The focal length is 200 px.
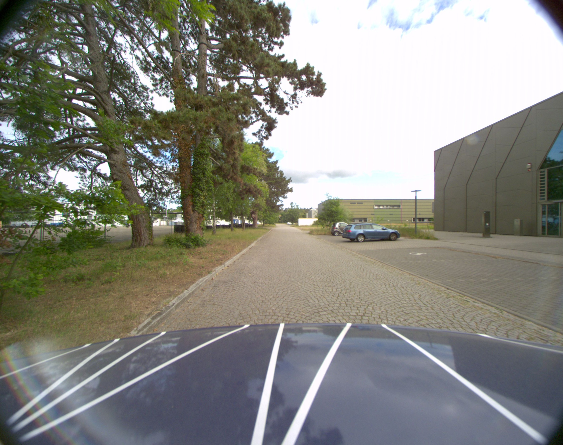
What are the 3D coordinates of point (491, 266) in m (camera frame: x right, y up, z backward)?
(7.95, -1.59, -7.51)

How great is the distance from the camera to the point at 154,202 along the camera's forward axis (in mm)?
14256

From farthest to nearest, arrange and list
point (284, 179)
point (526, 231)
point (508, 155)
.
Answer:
point (284, 179)
point (508, 155)
point (526, 231)

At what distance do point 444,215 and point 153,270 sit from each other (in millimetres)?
28553

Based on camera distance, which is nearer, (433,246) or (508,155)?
(433,246)

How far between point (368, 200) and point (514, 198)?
210 feet

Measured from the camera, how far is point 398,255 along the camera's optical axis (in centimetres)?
1037

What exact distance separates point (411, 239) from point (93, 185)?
75.4 ft

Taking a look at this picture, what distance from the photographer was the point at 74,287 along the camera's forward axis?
4.53 m

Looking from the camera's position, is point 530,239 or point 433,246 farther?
point 530,239

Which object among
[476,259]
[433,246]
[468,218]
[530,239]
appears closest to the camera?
[476,259]

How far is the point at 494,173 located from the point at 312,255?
20.0m

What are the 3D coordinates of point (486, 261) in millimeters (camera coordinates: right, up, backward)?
(8553, -1546, -8281)

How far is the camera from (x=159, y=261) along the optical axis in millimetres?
6559

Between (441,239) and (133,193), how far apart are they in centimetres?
2188

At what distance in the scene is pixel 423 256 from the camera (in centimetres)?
991

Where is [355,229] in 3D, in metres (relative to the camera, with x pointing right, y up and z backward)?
(5.68, -0.41, -15.46)

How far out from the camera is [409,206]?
78.2 metres

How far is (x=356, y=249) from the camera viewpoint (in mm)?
12743

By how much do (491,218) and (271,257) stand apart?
21.3 meters

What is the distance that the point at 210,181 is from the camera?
10.2m

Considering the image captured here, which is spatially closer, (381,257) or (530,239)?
(381,257)

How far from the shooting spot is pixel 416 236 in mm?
17098
